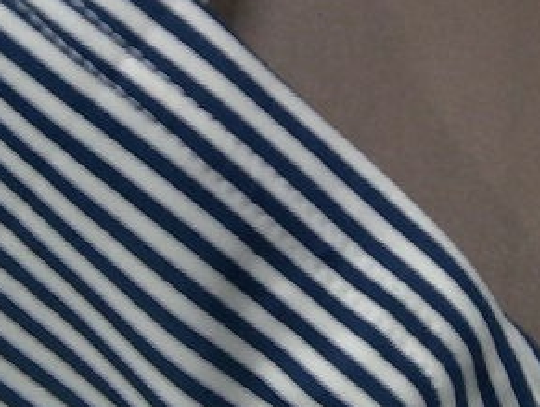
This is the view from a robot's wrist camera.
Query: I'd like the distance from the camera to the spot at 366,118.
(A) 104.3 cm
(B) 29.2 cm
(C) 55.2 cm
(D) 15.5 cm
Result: D
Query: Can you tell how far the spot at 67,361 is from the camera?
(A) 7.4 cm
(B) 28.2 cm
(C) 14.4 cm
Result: C
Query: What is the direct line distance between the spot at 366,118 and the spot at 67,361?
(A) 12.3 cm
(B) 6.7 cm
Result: B
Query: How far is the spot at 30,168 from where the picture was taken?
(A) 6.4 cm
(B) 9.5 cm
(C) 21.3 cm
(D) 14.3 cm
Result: D
